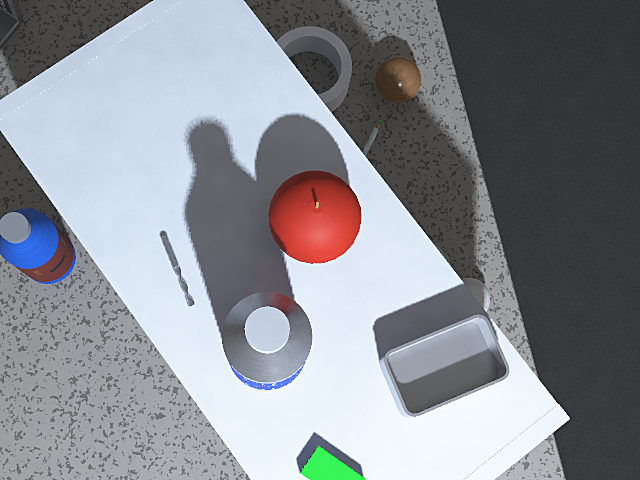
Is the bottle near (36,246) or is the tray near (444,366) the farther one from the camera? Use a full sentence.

Looking at the bottle near (36,246) and the tray near (444,366), the one further back is the bottle.

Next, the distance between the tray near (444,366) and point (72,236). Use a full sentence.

The distance separating the tray near (444,366) and point (72,236) is roughly 0.552 m.

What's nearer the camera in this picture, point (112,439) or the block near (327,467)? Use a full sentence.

Of point (112,439) and the block near (327,467), the shallower in depth is the block near (327,467).

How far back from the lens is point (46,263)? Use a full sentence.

Seen from the camera, point (46,263) lies at a depth of 1.070 m.

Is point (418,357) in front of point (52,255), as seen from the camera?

yes

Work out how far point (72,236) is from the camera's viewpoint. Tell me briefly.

The distance from the camera to point (72,236) is 1.176 m.

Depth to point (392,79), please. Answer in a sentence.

The distance from the camera to point (392,79) comes out to 1.182 m.

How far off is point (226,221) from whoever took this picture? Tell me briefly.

The camera sees point (226,221) at a depth of 0.826 m.

